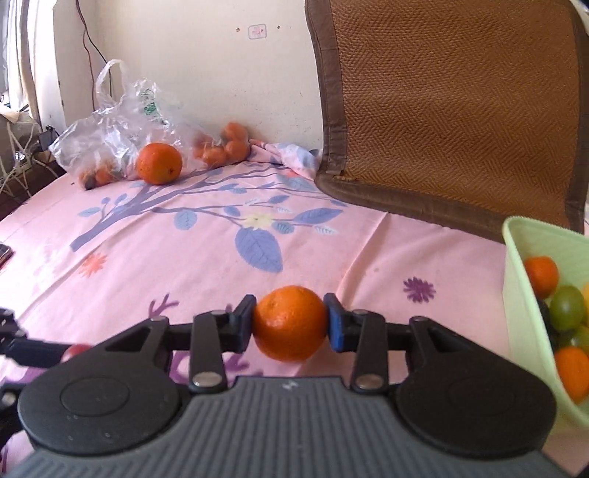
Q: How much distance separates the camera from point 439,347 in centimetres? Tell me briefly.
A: Close to 7.3 cm.
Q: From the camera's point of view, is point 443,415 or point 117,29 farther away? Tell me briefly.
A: point 117,29
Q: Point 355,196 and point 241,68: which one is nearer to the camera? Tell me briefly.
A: Point 355,196 sits closer.
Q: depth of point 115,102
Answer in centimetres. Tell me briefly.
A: Roughly 37.8 cm from the viewpoint.
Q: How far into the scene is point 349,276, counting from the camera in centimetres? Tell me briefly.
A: It's roughly 19.1 cm from the lens.
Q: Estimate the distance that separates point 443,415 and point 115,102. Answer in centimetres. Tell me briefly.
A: ~55.2 cm
